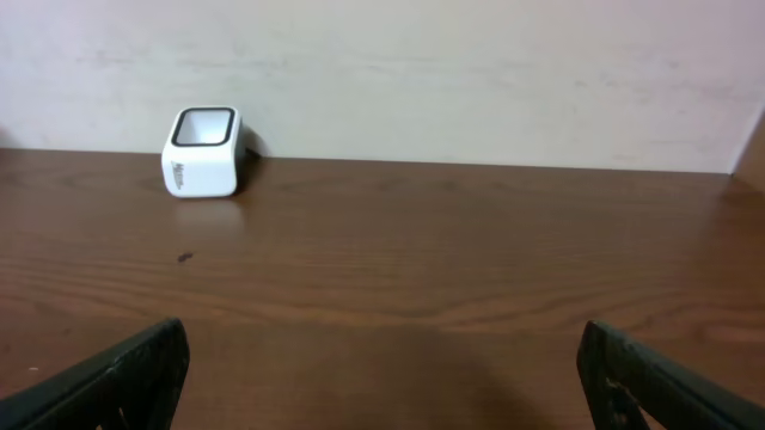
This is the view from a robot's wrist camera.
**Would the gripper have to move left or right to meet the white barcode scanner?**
left

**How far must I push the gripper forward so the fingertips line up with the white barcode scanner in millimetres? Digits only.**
389

